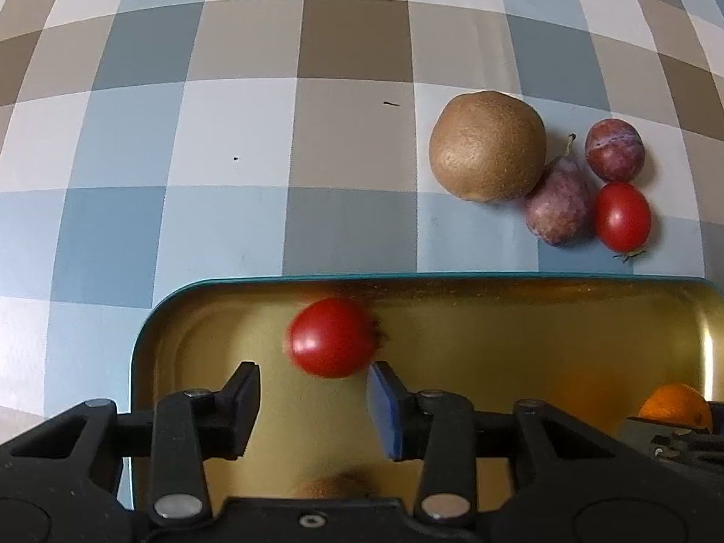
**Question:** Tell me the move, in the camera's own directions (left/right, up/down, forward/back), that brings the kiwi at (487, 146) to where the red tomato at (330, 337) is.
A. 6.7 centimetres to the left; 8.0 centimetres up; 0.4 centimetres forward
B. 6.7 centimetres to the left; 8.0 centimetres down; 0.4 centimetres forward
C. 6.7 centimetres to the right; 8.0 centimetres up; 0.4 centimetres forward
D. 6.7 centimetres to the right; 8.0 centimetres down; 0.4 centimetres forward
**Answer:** B

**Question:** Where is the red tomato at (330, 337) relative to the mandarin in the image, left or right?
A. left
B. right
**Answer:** A

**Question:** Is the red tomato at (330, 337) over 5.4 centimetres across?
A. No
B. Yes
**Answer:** A

